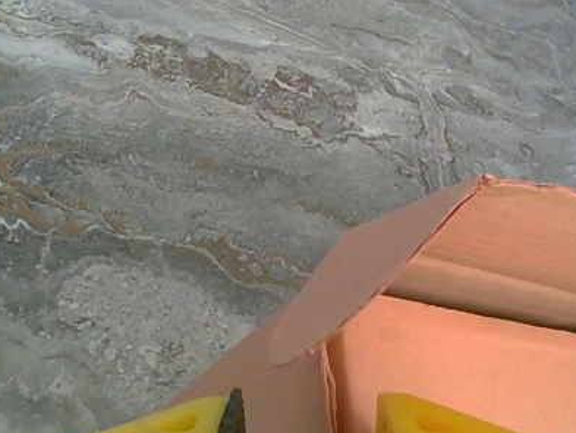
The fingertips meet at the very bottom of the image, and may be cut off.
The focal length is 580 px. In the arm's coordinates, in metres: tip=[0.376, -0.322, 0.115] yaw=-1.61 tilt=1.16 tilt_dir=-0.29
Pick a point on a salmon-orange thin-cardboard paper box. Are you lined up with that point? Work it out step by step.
Salmon-orange thin-cardboard paper box: at (515, 304)
Where the gripper would land, going straight down: (301, 428)
Offset right in the image ≈ 0.056 m
Offset up in the image ≈ 0.035 m
Image right, in the arm's axes = (cos(yaw), sin(yaw)) = (cos(-1.61), sin(-1.61)) = (-0.039, -0.999)
Image up, in the arm's axes = (-sin(yaw), cos(yaw)) = (0.999, -0.039)
Move = offset right × image right + offset up × image up = 0.056 × (-0.039, -0.999) + 0.035 × (0.999, -0.039) = (0.033, -0.057) m
Target = tip + move = (0.376, -0.322) + (0.033, -0.057) = (0.409, -0.379) m
Distance to move = √(0.033² + (-0.057)²) = 0.066 m
Lined up (within 0.02 m)? 0.066 ≥ 0.02, so no
